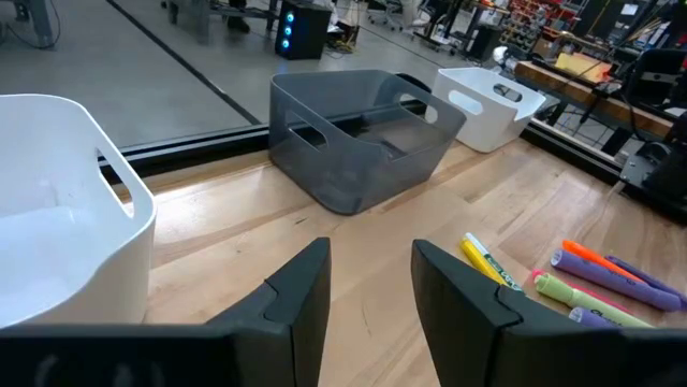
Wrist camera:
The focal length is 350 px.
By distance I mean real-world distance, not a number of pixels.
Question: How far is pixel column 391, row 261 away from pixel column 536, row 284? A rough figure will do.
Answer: ~14 centimeters.

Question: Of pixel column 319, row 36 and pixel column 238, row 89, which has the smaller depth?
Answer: Pixel column 238, row 89.

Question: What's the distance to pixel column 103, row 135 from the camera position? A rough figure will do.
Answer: ~20 centimeters.

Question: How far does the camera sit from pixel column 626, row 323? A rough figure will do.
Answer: ~29 centimeters.

